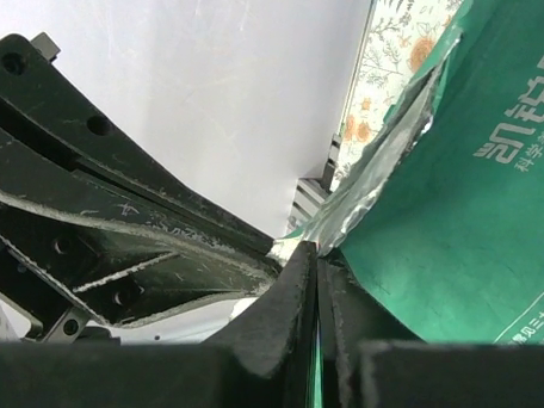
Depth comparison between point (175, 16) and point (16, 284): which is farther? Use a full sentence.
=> Seen from the camera, of point (175, 16) and point (16, 284) the further one is point (175, 16).
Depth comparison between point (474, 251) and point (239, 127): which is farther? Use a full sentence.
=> Seen from the camera, of point (474, 251) and point (239, 127) the further one is point (239, 127).
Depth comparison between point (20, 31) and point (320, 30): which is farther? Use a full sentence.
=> Seen from the camera, of point (20, 31) and point (320, 30) the further one is point (320, 30).
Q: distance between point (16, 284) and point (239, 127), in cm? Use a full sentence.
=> A string stretched from point (16, 284) to point (239, 127) would measure 60.3cm.
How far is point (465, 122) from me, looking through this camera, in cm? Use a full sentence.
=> Looking through the camera, point (465, 122) is about 12.2cm away.
